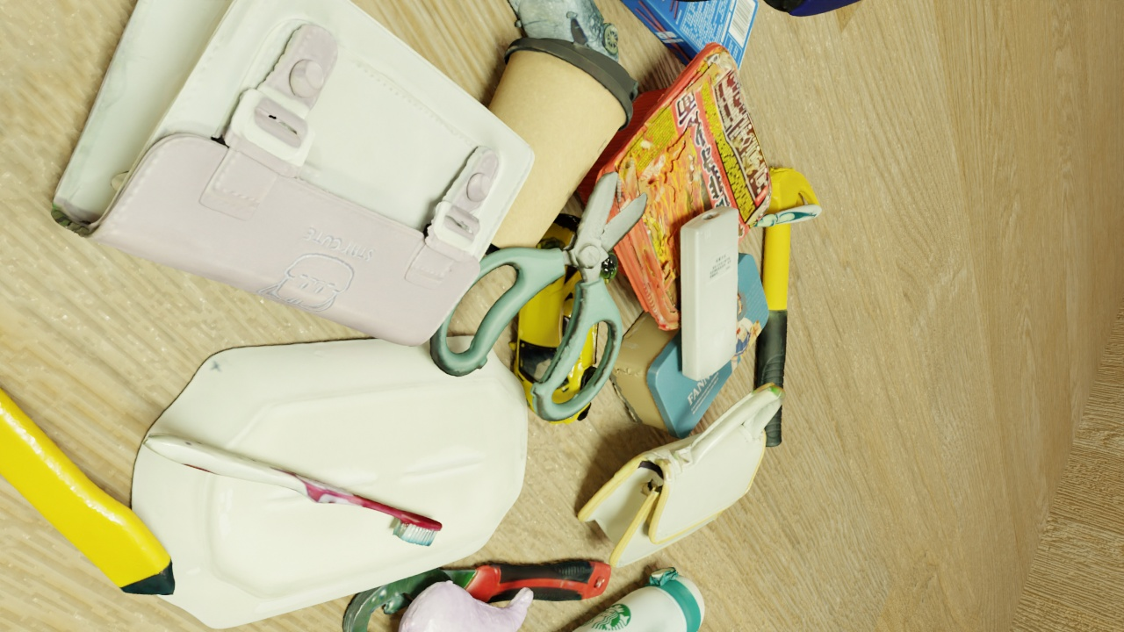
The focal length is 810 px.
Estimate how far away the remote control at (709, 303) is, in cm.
63.3
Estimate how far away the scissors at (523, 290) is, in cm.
50.2
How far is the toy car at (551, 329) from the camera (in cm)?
57.4
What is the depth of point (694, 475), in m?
0.645
